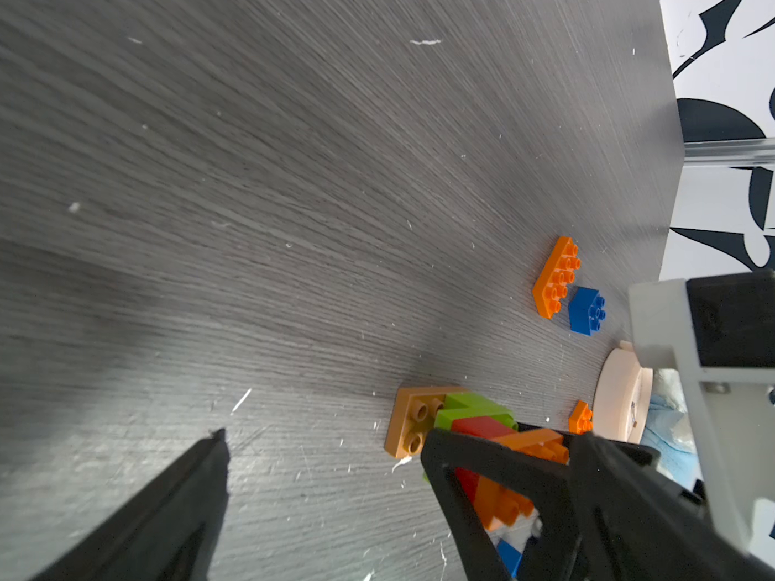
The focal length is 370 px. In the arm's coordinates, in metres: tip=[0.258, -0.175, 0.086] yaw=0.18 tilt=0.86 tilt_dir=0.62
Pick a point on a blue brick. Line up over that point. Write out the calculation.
Blue brick: at (588, 303)
Spot straight below the gripper: (259, 371)
Error right in the image ≈ 0.327 m
Error up in the image ≈ -0.034 m, after correcting for the viewing angle (in raw pixels, the point is above the landing spot)
Image right, in the arm's axes = (cos(yaw), sin(yaw)) = (cos(0.18), sin(0.18)) = (0.984, 0.179)
Image up, in the arm's axes = (-sin(yaw), cos(yaw)) = (-0.179, 0.984)
Move = error right × image right + error up × image up = 0.327 × (0.984, 0.179) + (-0.034) × (-0.179, 0.984) = (0.328, 0.025) m
Target = tip + move = (0.258, -0.175) + (0.328, 0.025) = (0.586, -0.150) m
Length of the move = √(0.328² + 0.025²) = 0.329 m
Already lined up (within 0.02 m)? 0.329 ≥ 0.02, so no
